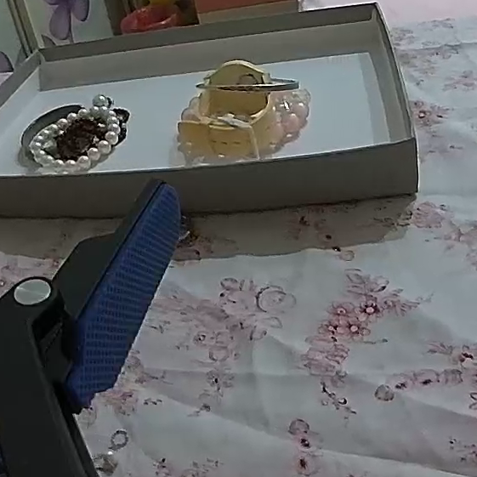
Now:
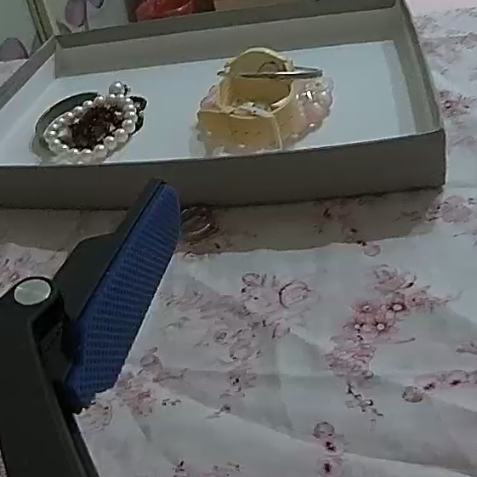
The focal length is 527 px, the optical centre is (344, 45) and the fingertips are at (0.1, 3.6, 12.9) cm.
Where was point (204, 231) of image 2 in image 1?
[184, 238]
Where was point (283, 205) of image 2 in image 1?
[260, 212]
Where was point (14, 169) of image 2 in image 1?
[1, 179]
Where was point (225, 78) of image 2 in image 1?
[205, 91]
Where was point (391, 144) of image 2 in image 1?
[365, 152]
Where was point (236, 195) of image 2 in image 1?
[215, 204]
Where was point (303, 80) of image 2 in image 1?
[281, 92]
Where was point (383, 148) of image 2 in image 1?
[357, 157]
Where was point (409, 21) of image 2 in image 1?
[385, 33]
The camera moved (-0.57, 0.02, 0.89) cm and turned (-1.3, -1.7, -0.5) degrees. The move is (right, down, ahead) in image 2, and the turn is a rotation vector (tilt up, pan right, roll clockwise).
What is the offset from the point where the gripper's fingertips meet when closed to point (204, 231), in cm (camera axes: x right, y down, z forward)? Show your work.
Same point in image 1: (184, 238)
Lens distortion: too large to triangulate
Depth ≈ 24.8 cm
Right of the camera ≈ -7.1 cm
Down from the camera ≈ 9.4 cm
Offset = (right, down, depth) - fingertips = (-7.1, 9.4, 24.8) - (0.1, 3.6, 12.9) = (-7.2, 5.8, 11.9) cm
If I closed now, would that point be between the fingertips? no
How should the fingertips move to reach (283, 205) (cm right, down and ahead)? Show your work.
Same point in image 1: (260, 212)
Lens distortion: small
With the camera's turn undone = (260, 212) rotated by (1.3, 1.7, 0.5) degrees = (275, 198)
Disparity in x = 275 - 283 = -8 px, too small to triangulate
Depth ≈ 26.2 cm
Right of the camera ≈ -3.1 cm
Down from the camera ≈ 8.2 cm
Offset = (right, down, depth) - fingertips = (-3.1, 8.2, 26.2) - (0.1, 3.6, 12.9) = (-3.2, 4.6, 13.3) cm
If I closed now, would that point be between the fingertips? no
